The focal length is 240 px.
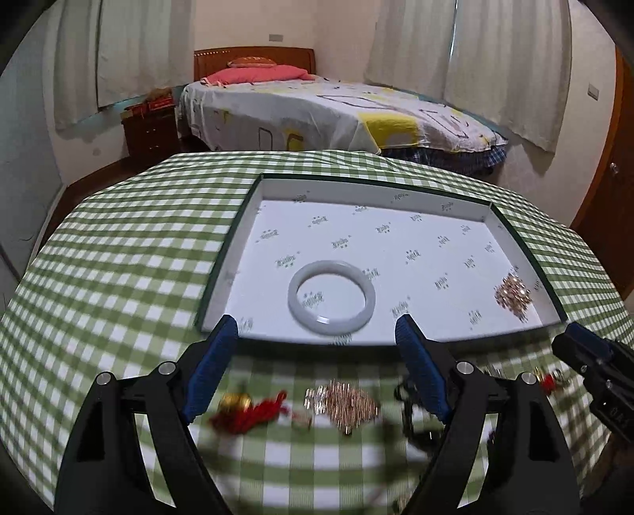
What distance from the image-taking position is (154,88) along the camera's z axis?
1.36 m

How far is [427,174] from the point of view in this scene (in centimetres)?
47.2

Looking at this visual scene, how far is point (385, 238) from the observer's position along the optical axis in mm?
255

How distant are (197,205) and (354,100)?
2.142ft

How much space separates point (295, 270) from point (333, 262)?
0.111 ft

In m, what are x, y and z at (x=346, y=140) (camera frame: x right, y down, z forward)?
(0.064, -0.260, 0.506)

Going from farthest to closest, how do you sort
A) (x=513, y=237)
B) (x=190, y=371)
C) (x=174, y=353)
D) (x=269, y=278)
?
(x=513, y=237) → (x=269, y=278) → (x=174, y=353) → (x=190, y=371)

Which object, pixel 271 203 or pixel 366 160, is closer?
pixel 271 203

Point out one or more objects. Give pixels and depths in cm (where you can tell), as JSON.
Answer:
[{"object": "shallow white box", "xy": [357, 186], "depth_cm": 28.7}, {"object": "green checked tablecloth", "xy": [119, 269], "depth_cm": 19.5}, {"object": "nightstand", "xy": [149, 131], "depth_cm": 138.7}, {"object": "bed", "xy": [317, 111], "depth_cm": 54.3}, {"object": "dark chain", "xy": [414, 412]}, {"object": "gold pearl brooch", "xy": [512, 295], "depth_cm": 18.7}]

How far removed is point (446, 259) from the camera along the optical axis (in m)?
0.24

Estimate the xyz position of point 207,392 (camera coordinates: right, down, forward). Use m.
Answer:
(-0.040, 0.049, 0.071)

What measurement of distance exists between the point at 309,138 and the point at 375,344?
0.59 meters

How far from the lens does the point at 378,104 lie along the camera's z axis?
67.4cm

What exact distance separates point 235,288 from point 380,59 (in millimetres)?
2226

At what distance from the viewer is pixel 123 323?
0.15 m

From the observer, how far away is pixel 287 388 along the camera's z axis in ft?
0.46

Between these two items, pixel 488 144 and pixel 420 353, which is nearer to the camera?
pixel 420 353

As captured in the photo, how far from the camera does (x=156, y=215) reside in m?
0.27
